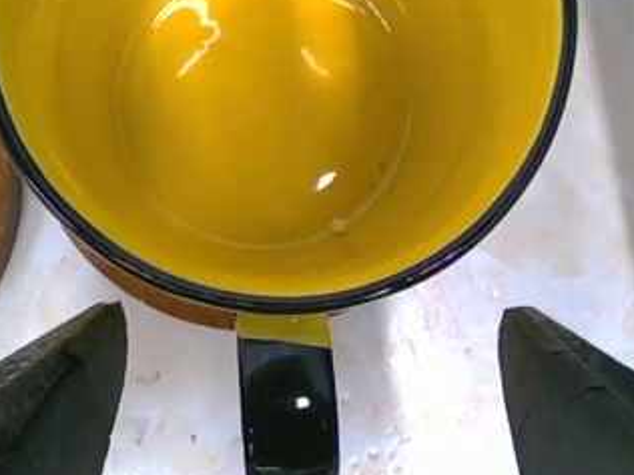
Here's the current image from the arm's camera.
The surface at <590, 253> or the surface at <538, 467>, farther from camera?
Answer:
surface at <590, 253>
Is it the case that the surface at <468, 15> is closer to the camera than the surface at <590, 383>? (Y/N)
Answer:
N
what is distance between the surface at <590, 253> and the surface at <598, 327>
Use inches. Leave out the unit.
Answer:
0.8
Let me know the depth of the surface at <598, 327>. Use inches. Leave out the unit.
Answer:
8.5
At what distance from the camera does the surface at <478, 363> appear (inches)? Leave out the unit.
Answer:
8.3
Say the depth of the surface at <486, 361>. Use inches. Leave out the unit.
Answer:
8.4
